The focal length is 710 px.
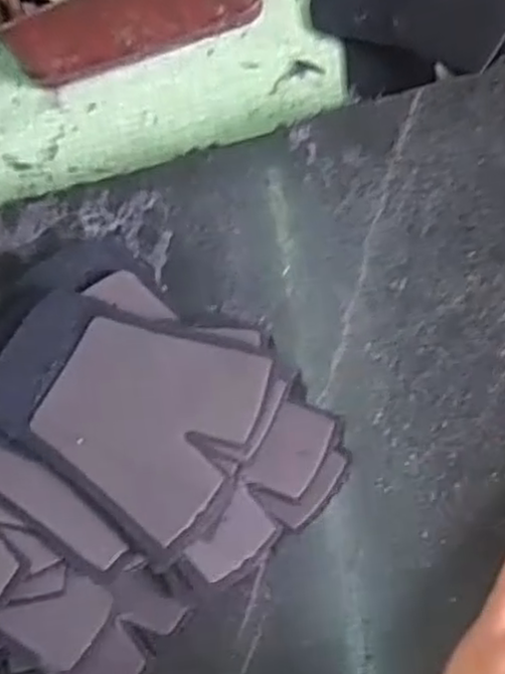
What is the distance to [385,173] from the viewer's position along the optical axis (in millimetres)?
322

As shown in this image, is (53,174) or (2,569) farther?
(53,174)

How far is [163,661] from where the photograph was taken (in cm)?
30.2

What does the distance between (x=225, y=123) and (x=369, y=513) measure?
205 millimetres

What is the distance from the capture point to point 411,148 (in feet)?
1.05

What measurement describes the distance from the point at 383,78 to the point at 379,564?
9.03 inches

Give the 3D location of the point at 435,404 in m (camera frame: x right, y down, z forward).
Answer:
(0.078, 0.029, 0.296)

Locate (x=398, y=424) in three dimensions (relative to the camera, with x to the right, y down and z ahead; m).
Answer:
(0.063, 0.037, 0.298)

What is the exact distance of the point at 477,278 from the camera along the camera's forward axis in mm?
303

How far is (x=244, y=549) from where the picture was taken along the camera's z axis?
29.0 centimetres

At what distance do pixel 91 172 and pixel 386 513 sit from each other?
22.6 cm

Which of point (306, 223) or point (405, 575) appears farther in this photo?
point (306, 223)

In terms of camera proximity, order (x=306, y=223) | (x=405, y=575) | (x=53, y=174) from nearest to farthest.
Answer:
(x=405, y=575) < (x=306, y=223) < (x=53, y=174)

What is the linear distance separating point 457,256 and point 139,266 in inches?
5.58

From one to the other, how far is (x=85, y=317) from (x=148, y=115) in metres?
0.14

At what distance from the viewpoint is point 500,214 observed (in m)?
0.30

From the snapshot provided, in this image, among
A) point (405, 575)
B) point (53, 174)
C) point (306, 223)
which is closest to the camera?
point (405, 575)

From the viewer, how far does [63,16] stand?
1.201ft

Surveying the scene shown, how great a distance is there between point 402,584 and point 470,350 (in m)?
0.10

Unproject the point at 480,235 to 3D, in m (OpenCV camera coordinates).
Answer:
(0.099, -0.043, 0.306)

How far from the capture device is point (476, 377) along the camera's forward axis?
0.966 feet

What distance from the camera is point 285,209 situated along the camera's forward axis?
33.0cm
